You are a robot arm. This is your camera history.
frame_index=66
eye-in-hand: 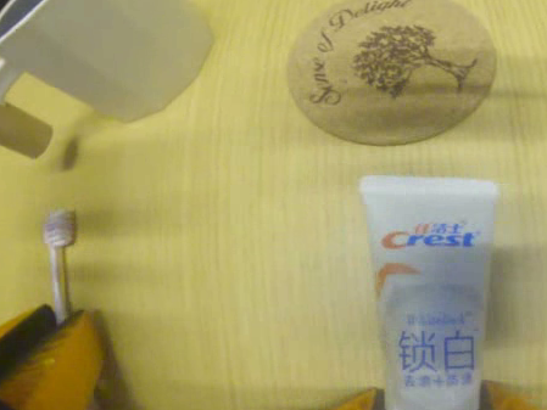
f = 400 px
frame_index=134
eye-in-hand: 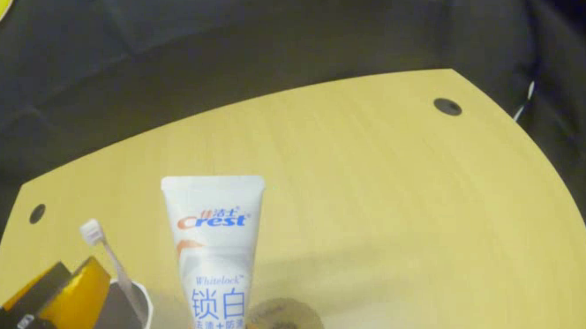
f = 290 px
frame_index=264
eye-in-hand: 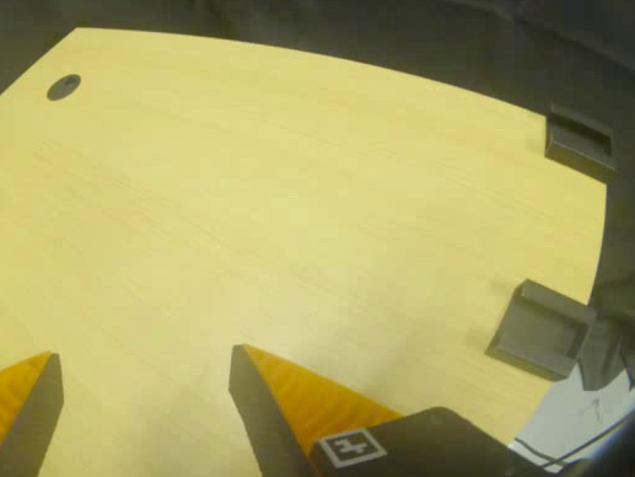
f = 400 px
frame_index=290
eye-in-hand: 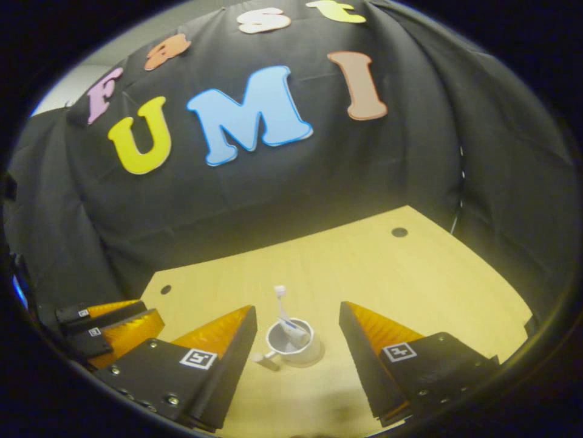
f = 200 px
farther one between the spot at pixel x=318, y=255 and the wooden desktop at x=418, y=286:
spot at pixel x=318, y=255
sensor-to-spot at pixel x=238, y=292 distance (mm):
566
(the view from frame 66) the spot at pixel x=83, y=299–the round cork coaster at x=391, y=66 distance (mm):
193
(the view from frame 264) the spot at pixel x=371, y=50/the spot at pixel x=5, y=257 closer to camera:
spot at pixel x=5, y=257
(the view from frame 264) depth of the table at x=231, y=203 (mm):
323
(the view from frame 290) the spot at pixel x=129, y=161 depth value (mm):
537
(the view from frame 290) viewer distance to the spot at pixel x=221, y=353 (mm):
72
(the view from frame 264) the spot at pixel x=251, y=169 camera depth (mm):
339
